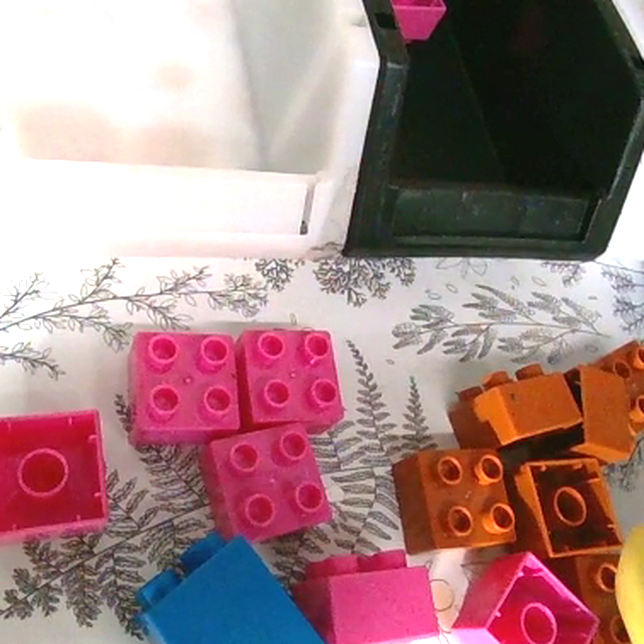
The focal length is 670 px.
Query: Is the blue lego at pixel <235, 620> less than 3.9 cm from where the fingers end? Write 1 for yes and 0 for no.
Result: 0
